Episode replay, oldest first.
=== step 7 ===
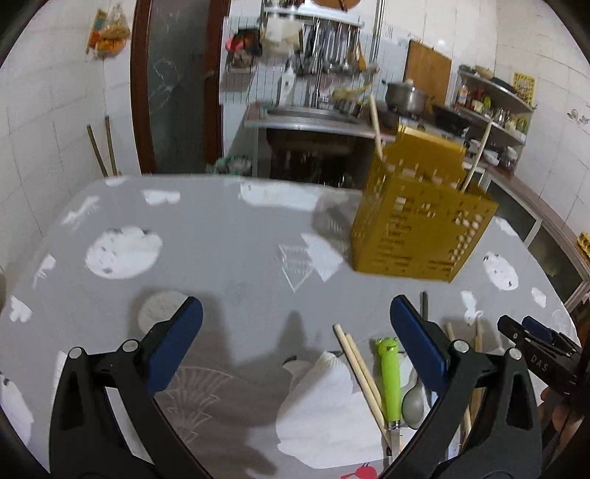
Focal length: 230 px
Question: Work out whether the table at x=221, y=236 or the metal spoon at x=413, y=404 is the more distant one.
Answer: the table

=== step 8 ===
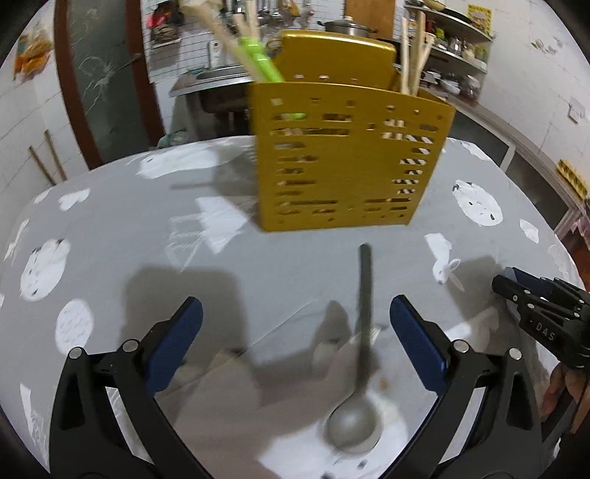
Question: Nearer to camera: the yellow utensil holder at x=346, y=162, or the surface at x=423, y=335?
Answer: the surface at x=423, y=335

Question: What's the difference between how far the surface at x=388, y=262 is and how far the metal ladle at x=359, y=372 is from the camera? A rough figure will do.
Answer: ~57 millimetres

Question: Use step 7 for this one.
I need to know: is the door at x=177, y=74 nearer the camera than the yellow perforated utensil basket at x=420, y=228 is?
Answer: no

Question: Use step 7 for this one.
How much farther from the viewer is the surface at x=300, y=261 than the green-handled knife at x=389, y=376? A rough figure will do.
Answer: ~105 millimetres

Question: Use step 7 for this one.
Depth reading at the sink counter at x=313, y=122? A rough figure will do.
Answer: ~839 millimetres

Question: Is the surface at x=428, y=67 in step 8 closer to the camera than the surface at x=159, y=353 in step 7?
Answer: no

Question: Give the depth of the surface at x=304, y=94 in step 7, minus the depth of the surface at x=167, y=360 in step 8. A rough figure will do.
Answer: 1145 millimetres

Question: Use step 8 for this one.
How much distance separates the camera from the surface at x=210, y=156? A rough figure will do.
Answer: ~270 millimetres

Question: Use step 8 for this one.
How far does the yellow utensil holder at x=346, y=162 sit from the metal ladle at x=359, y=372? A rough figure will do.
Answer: ~145 millimetres

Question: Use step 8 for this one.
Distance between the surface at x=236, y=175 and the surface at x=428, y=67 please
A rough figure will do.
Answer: ~2086 millimetres

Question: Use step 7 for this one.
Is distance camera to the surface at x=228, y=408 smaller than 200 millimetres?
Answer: yes

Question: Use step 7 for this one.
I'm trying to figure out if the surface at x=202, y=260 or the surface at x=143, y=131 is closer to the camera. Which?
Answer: the surface at x=202, y=260

